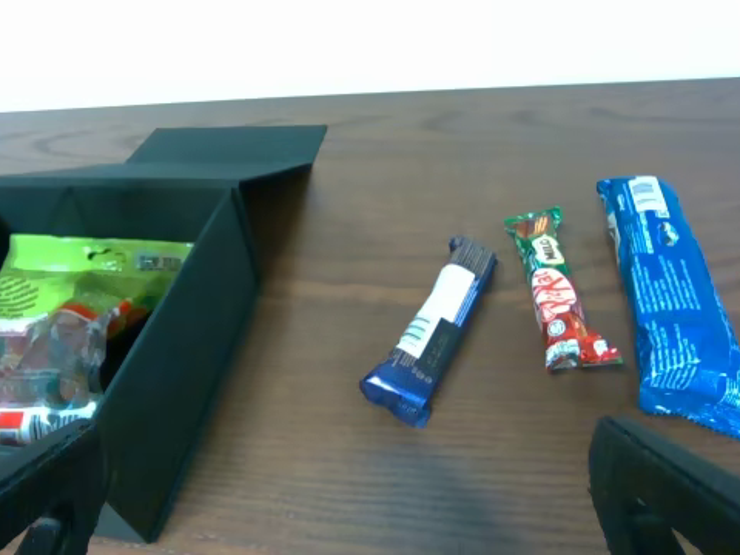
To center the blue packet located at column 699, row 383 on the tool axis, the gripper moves 16.5 centimetres right and 6.9 centimetres down.
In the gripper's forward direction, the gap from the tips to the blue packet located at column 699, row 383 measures 11.7 centimetres.
